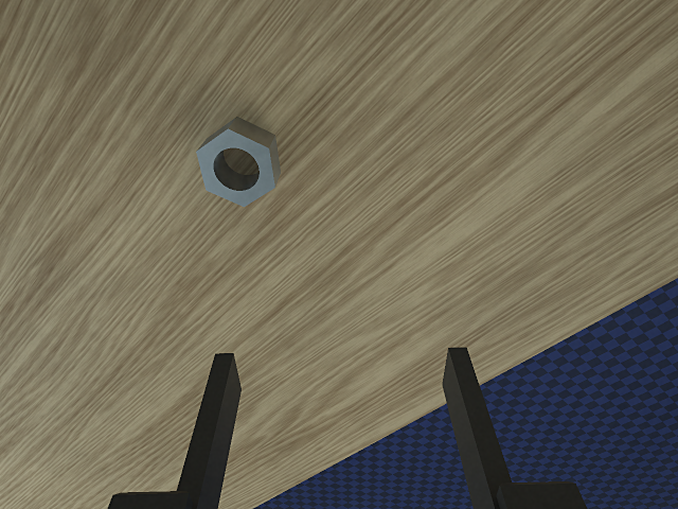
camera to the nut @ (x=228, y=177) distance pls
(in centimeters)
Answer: 17
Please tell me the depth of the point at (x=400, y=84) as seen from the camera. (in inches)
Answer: 6
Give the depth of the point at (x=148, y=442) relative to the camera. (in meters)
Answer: 0.28
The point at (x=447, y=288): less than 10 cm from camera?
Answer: No.
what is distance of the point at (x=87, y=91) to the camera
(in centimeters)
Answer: 16
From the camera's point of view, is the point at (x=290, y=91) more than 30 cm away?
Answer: No.
